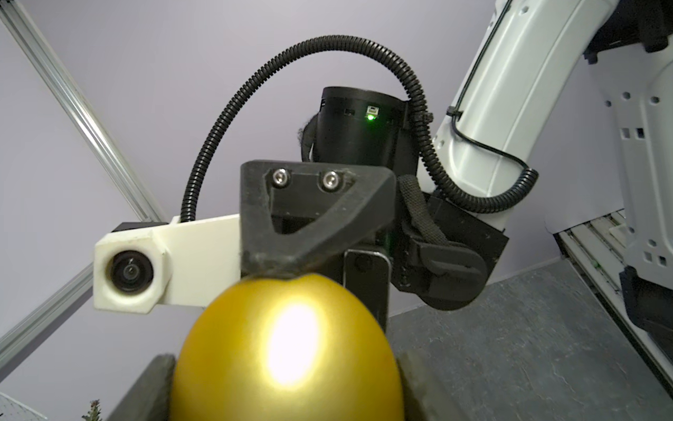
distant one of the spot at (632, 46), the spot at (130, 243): The spot at (632, 46).
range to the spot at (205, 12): 24.5 inches.
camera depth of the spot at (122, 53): 26.3 inches.
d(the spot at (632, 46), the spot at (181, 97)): 27.1 inches.
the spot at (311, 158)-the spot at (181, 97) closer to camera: The spot at (311, 158).
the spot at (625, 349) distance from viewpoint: 19.5 inches.
